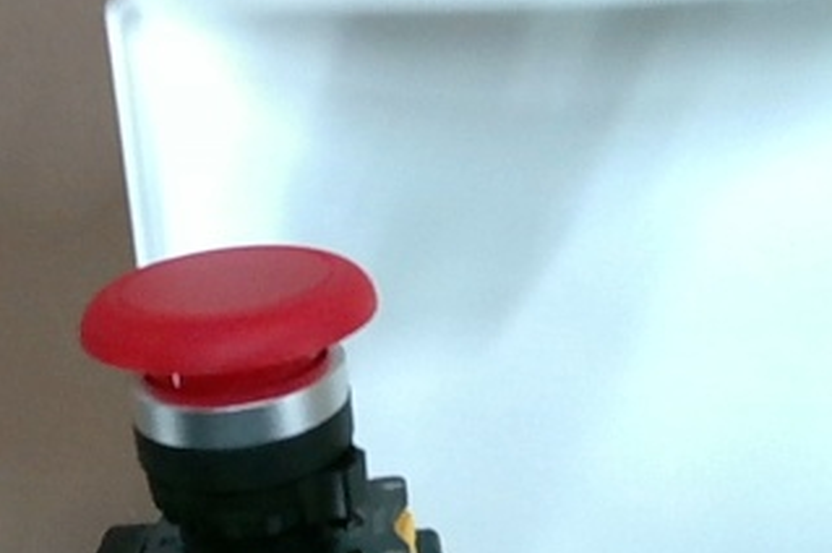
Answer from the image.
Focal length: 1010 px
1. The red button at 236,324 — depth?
The distance from the camera to the red button at 236,324 is 13.2 cm.
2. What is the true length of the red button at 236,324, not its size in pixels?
The physical length of the red button at 236,324 comes to roughly 4.0 cm.
